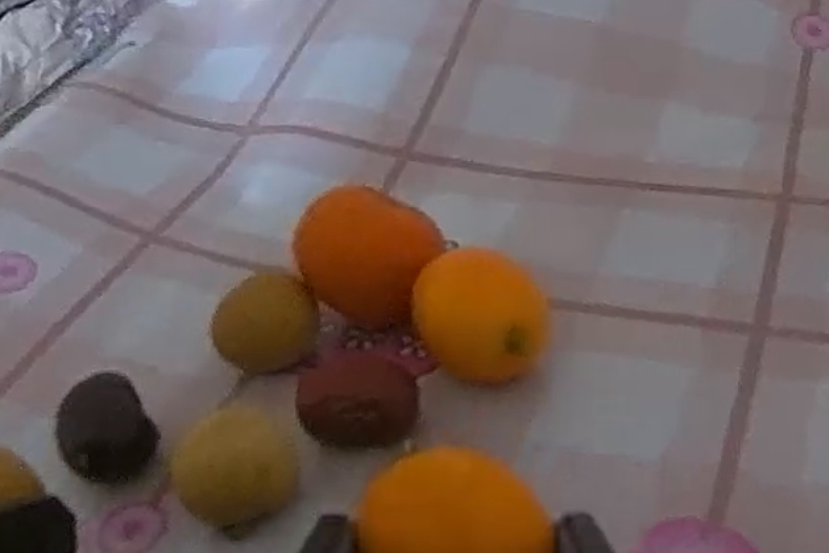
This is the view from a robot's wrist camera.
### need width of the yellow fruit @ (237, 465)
2.9 centimetres

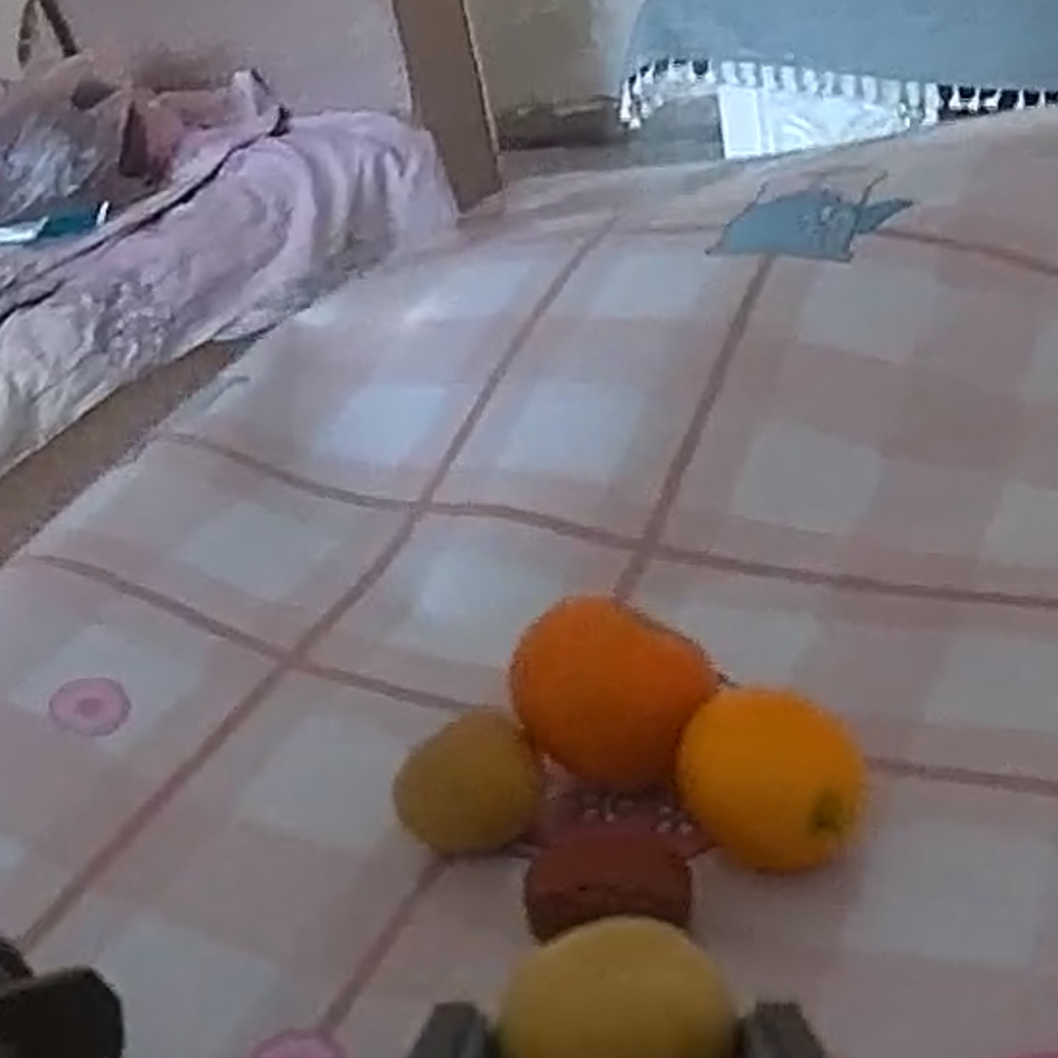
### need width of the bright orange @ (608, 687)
3.6 centimetres

